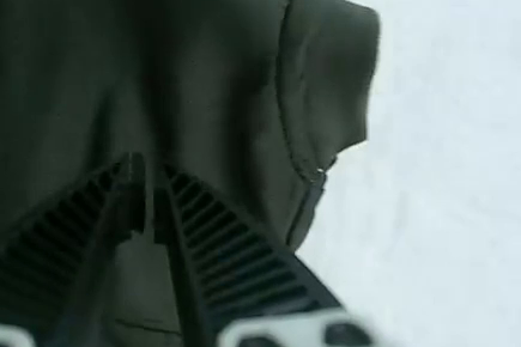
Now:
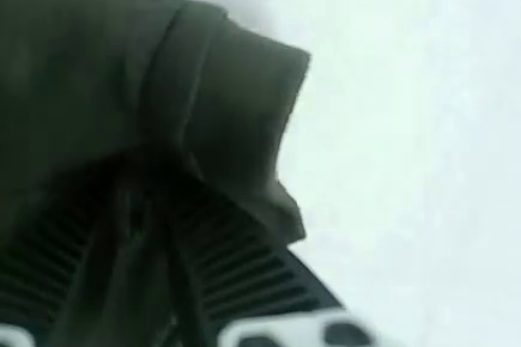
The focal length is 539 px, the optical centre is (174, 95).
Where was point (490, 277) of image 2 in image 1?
[438, 175]
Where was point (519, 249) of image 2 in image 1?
[456, 155]
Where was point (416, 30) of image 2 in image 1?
out of view
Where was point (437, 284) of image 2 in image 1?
[403, 176]
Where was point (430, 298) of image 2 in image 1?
[398, 187]
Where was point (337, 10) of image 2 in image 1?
out of view
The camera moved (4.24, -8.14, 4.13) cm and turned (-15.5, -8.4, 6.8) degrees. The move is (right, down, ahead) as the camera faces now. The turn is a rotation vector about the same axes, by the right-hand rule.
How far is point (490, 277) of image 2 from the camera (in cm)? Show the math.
In image 1: (438, 175)
Lens distortion: small
Without the rotation = (438, 175) rotated by (15.5, 8.4, -6.8) degrees = (546, -11)
Parallax in y = -11 - 277 = -288 px
Pixels from centre = -11 - 95 = -106 px
Depth = (focal length × move down - pixels from centre × move ahead) / parallax = (539 × (-8.14) - (-106) × 4.13) / (-288) = (-4387.46 - (-437.78)) / (-288) = -3949.68 / (-288) = 13.7 cm
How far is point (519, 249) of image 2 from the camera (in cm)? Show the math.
In image 1: (456, 155)
Lens distortion: small
Without the rotation = (456, 155) rotated by (15.5, 8.4, -6.8) degrees = (568, -36)
Parallax in y = -36 - 249 = -285 px
Pixels from centre = -36 - 95 = -131 px
Depth = (focal length × move down - pixels from centre × move ahead) / parallax = (539 × (-8.14) - (-131) × 4.13) / (-285) = (-4387.46 - (-541.03)) / (-285) = -3846.43 / (-285) = 13.5 cm
